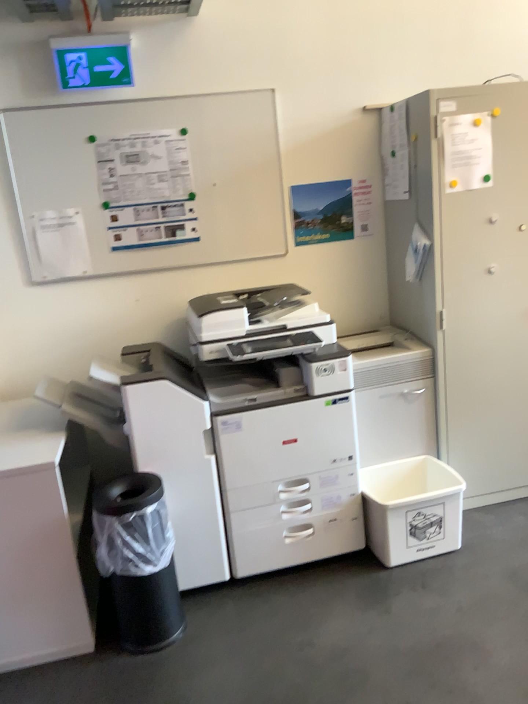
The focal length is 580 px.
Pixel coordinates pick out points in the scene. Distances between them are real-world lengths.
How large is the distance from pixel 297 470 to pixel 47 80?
1947 mm

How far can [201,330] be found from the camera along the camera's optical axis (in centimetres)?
236

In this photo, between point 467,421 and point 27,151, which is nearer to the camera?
point 27,151

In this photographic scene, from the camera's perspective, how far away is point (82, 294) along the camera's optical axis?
2.71 metres

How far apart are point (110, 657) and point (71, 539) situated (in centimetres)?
47

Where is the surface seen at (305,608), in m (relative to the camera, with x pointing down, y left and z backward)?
(1.02, -0.16, -2.27)

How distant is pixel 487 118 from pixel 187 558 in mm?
2167

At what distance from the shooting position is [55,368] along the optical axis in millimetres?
2754

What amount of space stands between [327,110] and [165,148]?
790 mm

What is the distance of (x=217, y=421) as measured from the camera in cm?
225

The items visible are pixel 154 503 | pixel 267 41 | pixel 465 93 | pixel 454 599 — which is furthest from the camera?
pixel 267 41

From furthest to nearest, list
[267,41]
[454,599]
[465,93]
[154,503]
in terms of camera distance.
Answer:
1. [267,41]
2. [465,93]
3. [454,599]
4. [154,503]

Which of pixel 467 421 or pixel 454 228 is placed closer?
pixel 454 228

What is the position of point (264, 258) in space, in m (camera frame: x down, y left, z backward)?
(-0.42, -0.01, -2.85)

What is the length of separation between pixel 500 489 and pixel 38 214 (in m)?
2.51

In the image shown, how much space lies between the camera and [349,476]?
244 cm

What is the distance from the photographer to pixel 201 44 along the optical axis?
257 cm

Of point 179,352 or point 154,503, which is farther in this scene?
point 179,352

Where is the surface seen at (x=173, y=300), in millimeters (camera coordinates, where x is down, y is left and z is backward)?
(-214, 431, -2811)

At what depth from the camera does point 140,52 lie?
2523 millimetres

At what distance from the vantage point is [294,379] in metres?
2.35

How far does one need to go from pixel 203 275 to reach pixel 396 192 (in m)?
0.98

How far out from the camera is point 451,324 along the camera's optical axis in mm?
2602
